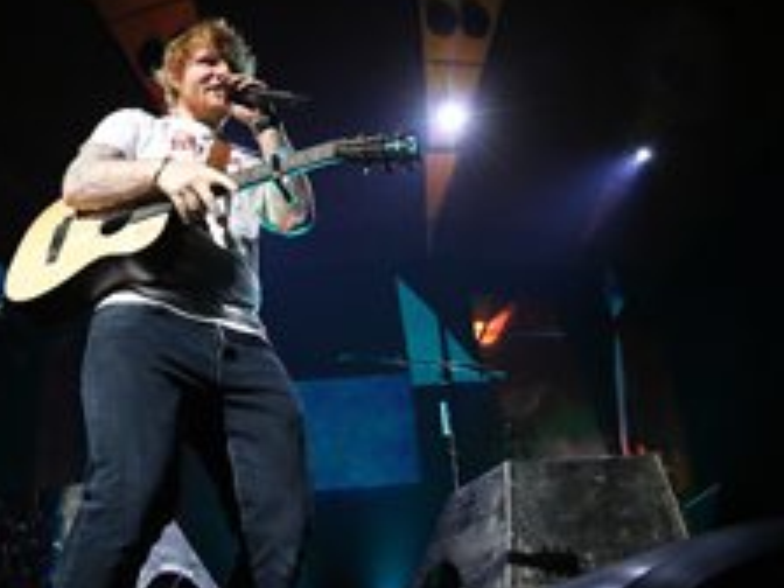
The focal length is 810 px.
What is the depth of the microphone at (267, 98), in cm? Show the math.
Edge pixels: (233, 100), (311, 101)
Real size across the view ≈ 19.5 cm
Size in pixels = √((311 - 233)² + (101 - 100)²) = 78 px
Depth = focal length × real size / size in pixels = 810 × 19.5 / 78 = 202.5 cm
